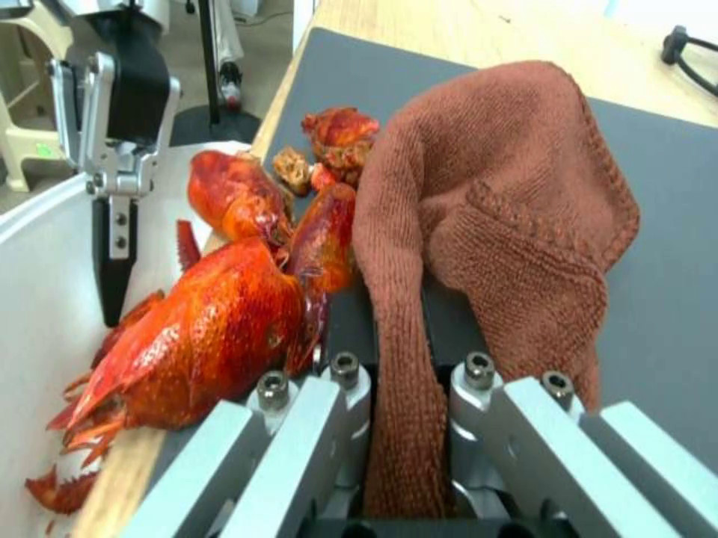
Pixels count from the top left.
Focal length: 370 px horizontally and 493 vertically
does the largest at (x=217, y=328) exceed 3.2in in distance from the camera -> yes
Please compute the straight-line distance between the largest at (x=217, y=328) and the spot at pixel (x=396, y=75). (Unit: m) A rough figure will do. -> 0.24m
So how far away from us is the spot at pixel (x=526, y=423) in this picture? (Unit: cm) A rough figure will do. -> 7cm
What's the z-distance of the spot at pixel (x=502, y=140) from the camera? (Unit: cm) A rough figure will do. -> 15cm
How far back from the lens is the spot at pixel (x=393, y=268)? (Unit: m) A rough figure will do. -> 0.11m
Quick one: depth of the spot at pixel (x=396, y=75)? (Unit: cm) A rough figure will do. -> 30cm
